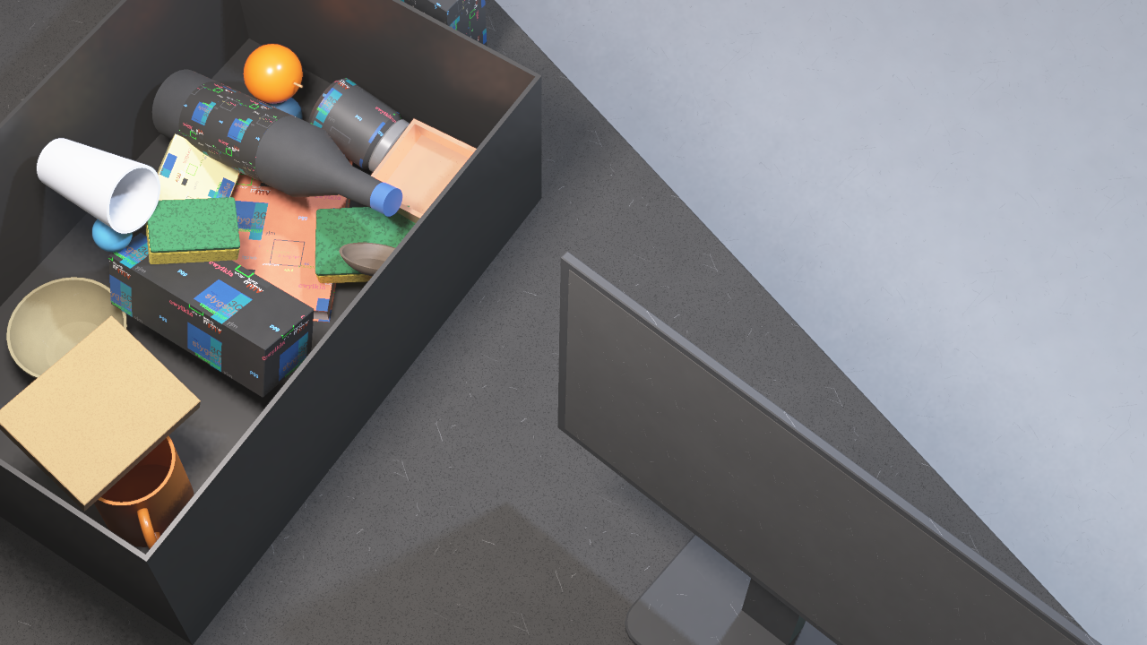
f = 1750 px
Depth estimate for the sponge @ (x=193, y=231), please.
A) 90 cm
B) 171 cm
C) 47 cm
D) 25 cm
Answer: B) 171 cm
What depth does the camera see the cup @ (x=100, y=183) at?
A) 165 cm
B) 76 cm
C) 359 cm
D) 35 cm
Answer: A) 165 cm
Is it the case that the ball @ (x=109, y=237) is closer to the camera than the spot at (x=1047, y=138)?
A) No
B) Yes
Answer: B) Yes
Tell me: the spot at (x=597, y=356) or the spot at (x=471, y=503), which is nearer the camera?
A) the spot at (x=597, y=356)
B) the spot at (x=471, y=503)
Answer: A) the spot at (x=597, y=356)
